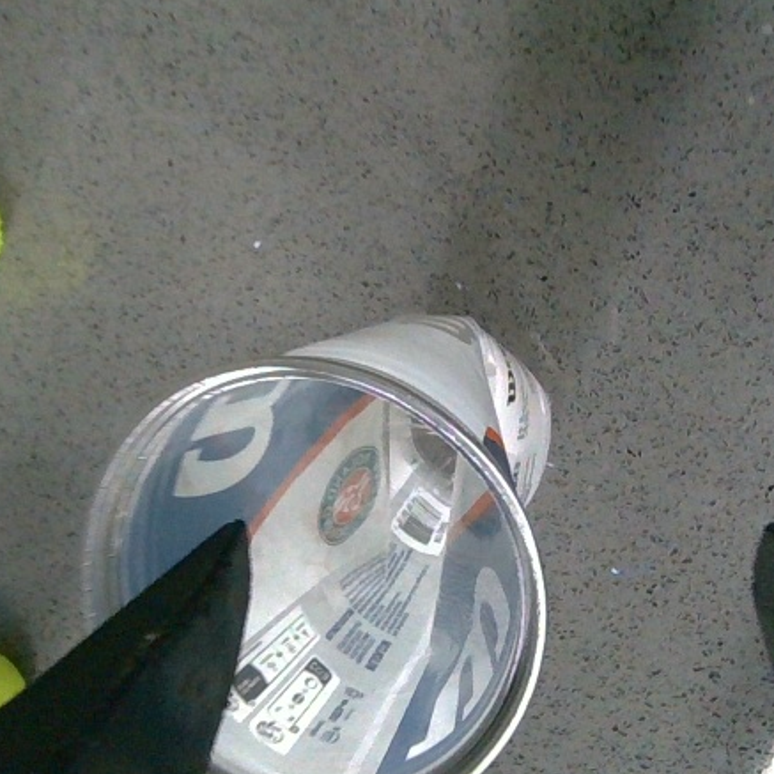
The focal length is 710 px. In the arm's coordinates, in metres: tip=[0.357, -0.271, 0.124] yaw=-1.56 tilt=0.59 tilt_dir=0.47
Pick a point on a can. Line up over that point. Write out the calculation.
Can: at (332, 712)
Spot straight below the gripper: (507, 537)
Error right in the image ~ -0.041 m
Error up in the image ~ -0.045 m
Image right, in the arm's axes = (cos(yaw), sin(yaw)) = (cos(-1.56), sin(-1.56)) = (0.011, -1.000)
Image up, in the arm's axes = (-sin(yaw), cos(yaw)) = (1.000, 0.011)
Move = error right * image right + error up * image up = -0.041 * (0.011, -1.000) + (-0.045) * (1.000, 0.011) = (-0.045, 0.041) m
New position = tip + move = (0.357, -0.271) + (-0.045, 0.041) = (0.312, -0.230) m
Distance to move = sqrt((-0.045)**2 + 0.041**2) = 0.061 m
Lined up already (within 0.02 m)? 0.061 >= 0.02, so no
